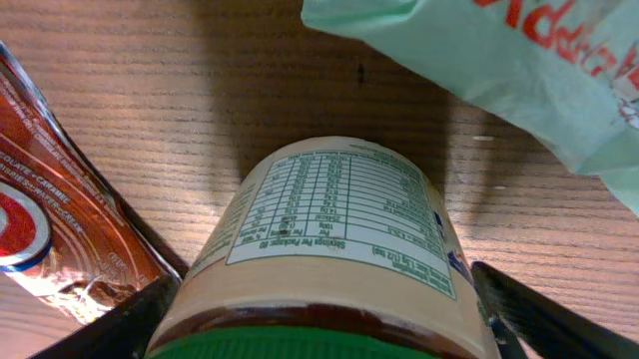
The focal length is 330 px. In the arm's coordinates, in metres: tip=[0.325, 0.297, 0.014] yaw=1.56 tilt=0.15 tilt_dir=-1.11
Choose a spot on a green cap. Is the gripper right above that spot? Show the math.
Green cap: pixel (245, 342)
Going straight down, the gripper lands at: (325, 244)
Offset right in the image: about -0.005 m
Offset up in the image: about 0.033 m (measured parallel to the ground, though from here the point appears below the landing spot)
Image right, in the arm's axes = (cos(yaw), sin(yaw)) = (cos(1.56), sin(1.56)) = (0.011, 1.000)
Image up, in the arm's axes = (-sin(yaw), cos(yaw)) = (-1.000, 0.011)
Move = offset right * image right + offset up * image up = -0.005 * (0.011, 1.000) + 0.033 * (-1.000, 0.011) = (-0.033, -0.005) m
Goal = tip + move = (0.325, 0.297) + (-0.033, -0.005) = (0.292, 0.292) m
Length of the move = sqrt((-0.033)^2 + (-0.005)^2) = 0.033 m
Lined up (within 0.02 m)? 0.033 >= 0.02, so no
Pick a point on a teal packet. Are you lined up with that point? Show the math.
Teal packet: pixel (535, 59)
Going straight down, the gripper lands at: (325, 244)
Offset right in the image: about 0.032 m
Offset up in the image: about 0.069 m
Image right, in the arm's axes = (cos(yaw), sin(yaw)) = (cos(1.56), sin(1.56)) = (0.011, 1.000)
Image up, in the arm's axes = (-sin(yaw), cos(yaw)) = (-1.000, 0.011)
Move = offset right * image right + offset up * image up = 0.032 * (0.011, 1.000) + 0.069 * (-1.000, 0.011) = (-0.069, 0.033) m
Goal = tip + move = (0.325, 0.297) + (-0.069, 0.033) = (0.256, 0.330) m
Length of the move = sqrt((-0.069)^2 + 0.033^2) = 0.076 m
Lined up (within 0.02 m)? 0.076 >= 0.02, so no
